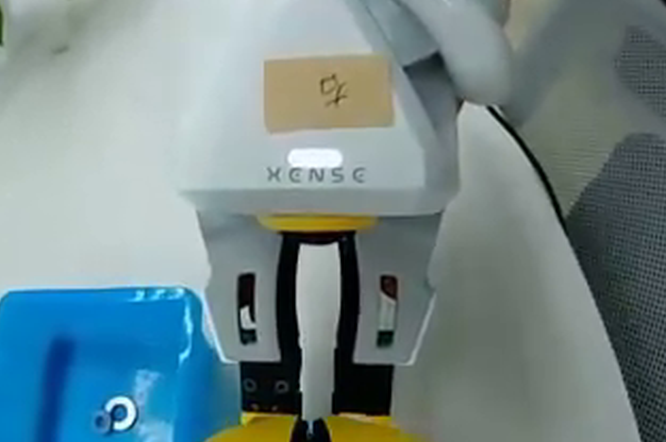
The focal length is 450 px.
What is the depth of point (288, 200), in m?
0.090
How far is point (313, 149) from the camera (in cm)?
8.6
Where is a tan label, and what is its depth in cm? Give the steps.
Pixel: (313, 94)
Opposite edges: (265, 97), (393, 89)
Apparent size = sqrt((393 - 265)^2 + (97 - 89)^2) = 128 px
True size ≈ 2.5 cm
Distance = focal length * true size / apparent size = 450 * 2.5 / 128 = 8.8 cm
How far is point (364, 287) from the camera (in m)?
0.154
